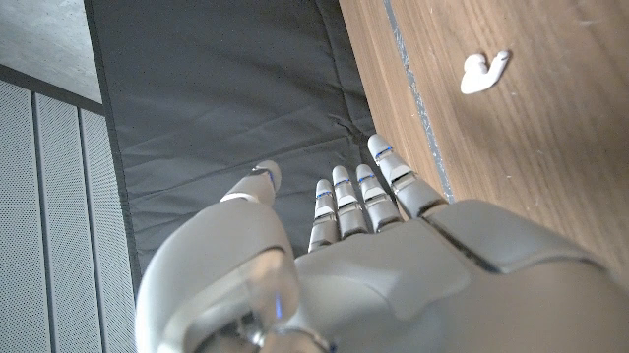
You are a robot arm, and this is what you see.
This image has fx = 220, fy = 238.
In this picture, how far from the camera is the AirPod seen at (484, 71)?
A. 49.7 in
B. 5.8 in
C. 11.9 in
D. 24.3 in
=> B
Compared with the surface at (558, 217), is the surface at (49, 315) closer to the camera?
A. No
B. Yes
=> A
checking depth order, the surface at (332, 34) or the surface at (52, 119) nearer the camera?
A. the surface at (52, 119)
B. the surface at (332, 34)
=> B
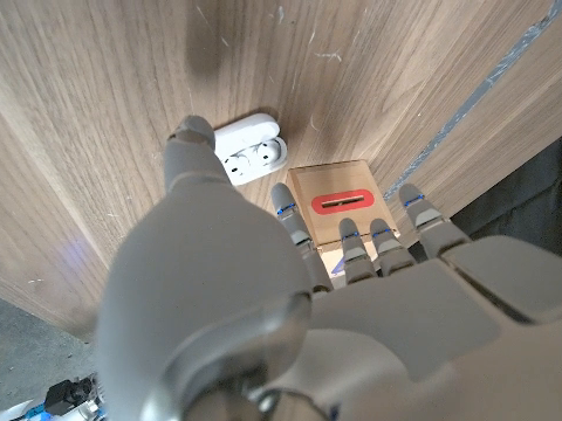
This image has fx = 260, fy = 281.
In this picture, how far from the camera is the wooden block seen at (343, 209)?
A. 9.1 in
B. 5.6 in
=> A
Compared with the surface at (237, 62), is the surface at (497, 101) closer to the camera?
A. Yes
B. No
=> B
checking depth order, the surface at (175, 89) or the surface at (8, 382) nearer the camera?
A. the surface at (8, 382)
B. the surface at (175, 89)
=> B
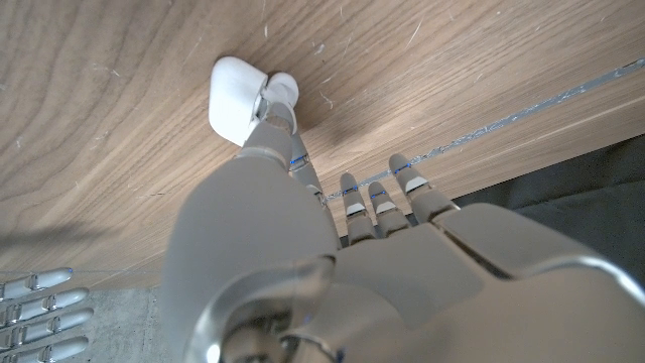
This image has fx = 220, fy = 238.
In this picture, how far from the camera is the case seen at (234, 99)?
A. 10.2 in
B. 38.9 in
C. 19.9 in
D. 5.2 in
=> D
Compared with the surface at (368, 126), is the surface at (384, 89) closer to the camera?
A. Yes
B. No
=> A
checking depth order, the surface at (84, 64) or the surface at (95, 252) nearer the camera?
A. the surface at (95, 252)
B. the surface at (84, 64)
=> B
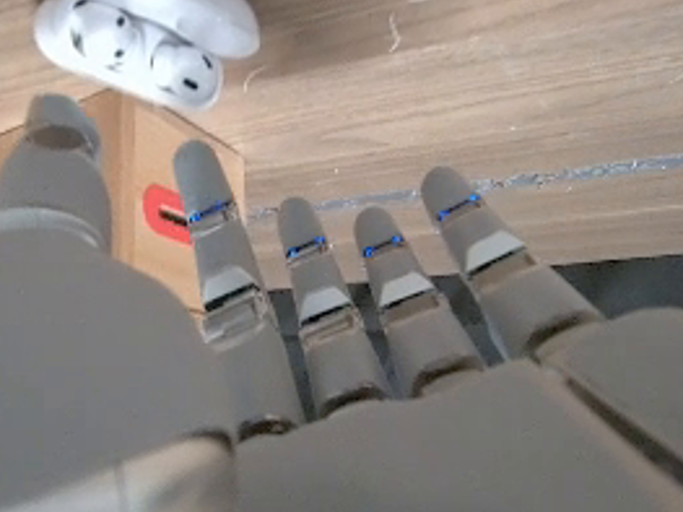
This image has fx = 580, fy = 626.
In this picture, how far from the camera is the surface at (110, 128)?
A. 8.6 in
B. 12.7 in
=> A
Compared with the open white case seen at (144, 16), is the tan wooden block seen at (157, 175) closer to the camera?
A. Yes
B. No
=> B
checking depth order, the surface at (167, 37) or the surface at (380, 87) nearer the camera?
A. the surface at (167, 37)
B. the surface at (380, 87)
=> A
